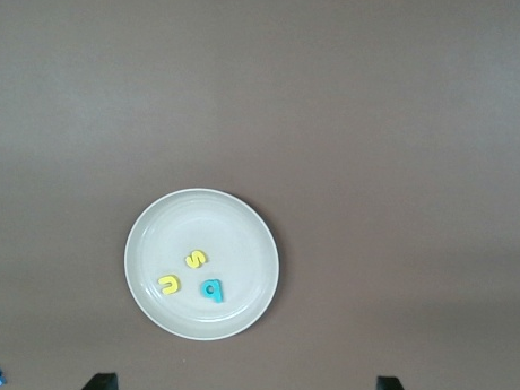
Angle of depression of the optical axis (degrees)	83
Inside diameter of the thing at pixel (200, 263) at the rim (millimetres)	187
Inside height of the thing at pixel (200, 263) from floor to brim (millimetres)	17
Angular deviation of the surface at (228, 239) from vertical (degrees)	88
